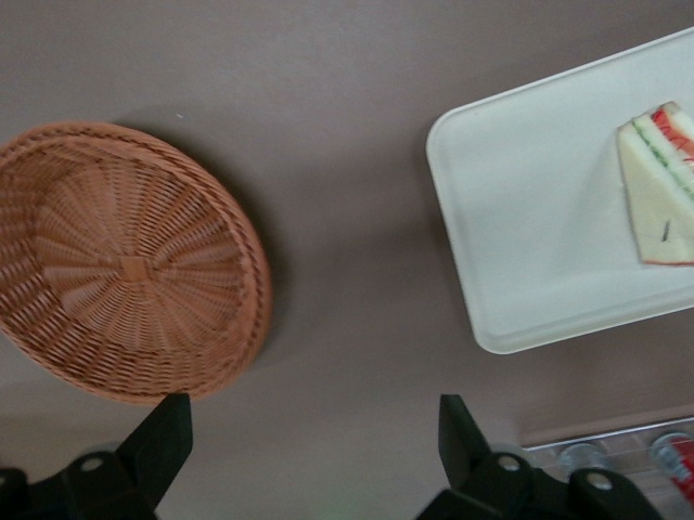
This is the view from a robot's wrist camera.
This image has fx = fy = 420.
**Question:** Robot, how far are your fingertips from the sandwich at [664, 184]?
**Answer:** Around 358 millimetres to the sandwich at [664, 184].

